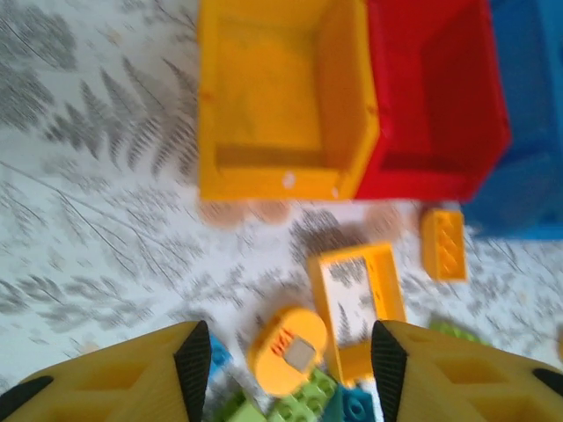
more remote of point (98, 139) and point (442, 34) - Point (442, 34).
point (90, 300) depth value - 9.4 in.
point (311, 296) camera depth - 11.3 in.
